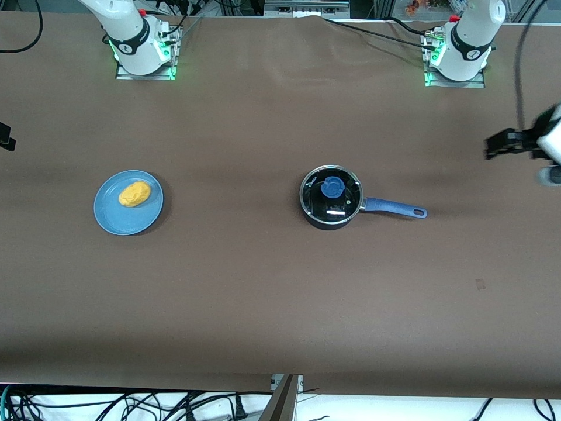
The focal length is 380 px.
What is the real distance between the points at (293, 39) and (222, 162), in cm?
50.3
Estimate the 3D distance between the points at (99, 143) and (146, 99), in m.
0.205
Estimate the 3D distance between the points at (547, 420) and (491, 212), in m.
0.542
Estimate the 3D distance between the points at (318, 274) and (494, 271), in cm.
48.7
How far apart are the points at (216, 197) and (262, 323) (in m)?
0.384
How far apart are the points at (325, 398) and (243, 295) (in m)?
0.333
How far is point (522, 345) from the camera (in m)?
0.992
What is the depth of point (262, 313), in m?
1.015
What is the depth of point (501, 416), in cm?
94.3
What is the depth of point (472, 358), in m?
0.983
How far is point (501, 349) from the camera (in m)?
0.989
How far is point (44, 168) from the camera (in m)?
1.152
